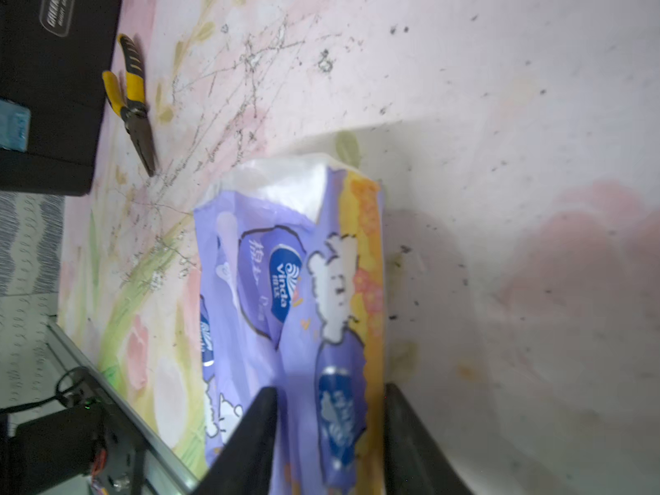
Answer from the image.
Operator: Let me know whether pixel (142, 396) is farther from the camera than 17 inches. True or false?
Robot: False
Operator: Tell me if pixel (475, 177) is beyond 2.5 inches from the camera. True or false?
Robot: True
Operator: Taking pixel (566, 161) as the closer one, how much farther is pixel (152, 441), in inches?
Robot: 6.2 inches.
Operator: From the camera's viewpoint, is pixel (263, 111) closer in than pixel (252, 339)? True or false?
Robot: False
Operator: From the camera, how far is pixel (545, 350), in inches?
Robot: That's 3.7 inches.
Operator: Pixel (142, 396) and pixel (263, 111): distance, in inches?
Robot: Close to 10.6 inches.
